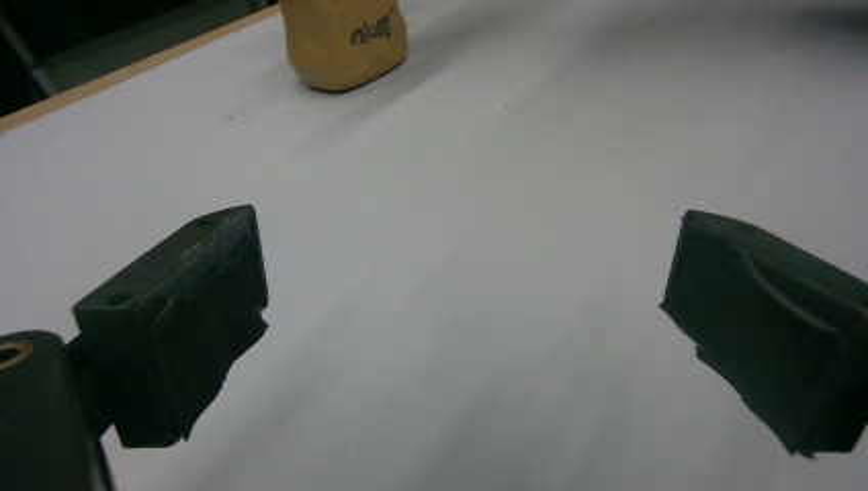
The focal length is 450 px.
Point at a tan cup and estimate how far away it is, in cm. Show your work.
Location: (344, 33)
Edges: (287, 46), (406, 46)
Span in pixels = 406 − 287 = 119 px
Actual span ≈ 7.9 cm
Depth = focal length × actual span / span in pixels = 450 × 7.9 / 119 = 29.9 cm
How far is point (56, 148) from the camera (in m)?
0.29
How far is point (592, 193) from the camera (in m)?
0.20
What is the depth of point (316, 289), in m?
0.18
